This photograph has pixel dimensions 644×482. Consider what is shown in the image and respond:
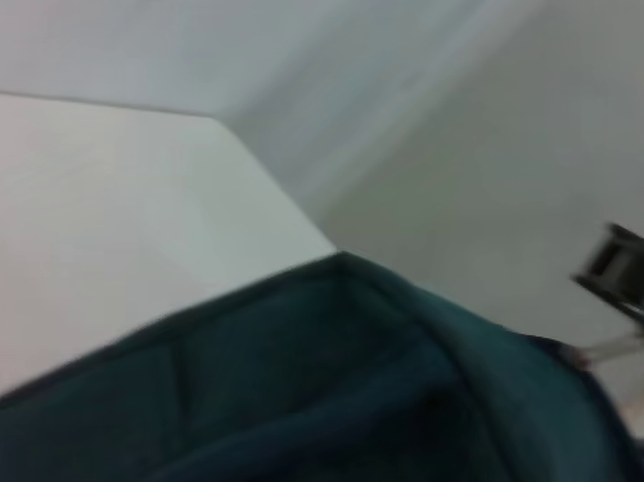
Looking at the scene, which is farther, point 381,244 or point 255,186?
point 381,244

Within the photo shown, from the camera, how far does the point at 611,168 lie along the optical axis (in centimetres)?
150.9

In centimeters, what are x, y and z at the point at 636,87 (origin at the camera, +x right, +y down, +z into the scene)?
(55.7, -27.2, 147.3)

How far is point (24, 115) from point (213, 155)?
0.747 feet

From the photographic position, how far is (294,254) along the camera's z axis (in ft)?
2.478

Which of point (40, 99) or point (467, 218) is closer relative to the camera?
point (40, 99)

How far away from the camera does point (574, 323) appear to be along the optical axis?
5.179ft

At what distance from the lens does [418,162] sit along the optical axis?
5.187 ft

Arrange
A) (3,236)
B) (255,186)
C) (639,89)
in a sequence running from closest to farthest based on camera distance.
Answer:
1. (3,236)
2. (255,186)
3. (639,89)

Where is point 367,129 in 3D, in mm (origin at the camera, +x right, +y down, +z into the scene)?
(72, -177, 1328)

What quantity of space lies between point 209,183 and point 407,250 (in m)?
0.937

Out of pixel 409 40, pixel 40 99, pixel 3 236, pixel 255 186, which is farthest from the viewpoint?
pixel 409 40

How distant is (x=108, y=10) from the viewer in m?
0.560

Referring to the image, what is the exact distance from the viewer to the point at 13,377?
1.291 ft

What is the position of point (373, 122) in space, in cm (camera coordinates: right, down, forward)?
(8.0, -18.6, 131.5)

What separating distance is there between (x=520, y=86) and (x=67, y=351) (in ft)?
4.045

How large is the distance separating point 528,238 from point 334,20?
0.844 metres

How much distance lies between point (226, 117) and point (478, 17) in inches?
20.82

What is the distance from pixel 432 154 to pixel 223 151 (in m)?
0.833

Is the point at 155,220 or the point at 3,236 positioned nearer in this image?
the point at 3,236

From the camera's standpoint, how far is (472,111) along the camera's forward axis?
5.058 feet

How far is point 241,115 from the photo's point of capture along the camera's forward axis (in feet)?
2.929

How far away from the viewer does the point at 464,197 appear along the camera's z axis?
1576mm
